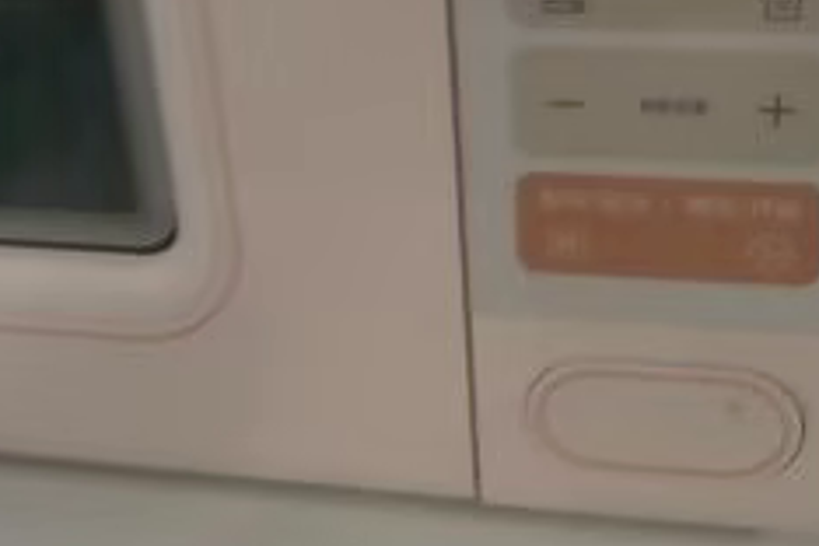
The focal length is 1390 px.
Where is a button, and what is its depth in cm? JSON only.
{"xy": [663, 418], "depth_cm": 28.9}
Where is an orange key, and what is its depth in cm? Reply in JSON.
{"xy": [670, 229], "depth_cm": 26.8}
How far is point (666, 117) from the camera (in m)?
0.256
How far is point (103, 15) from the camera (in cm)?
27.9
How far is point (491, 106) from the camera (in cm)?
26.3
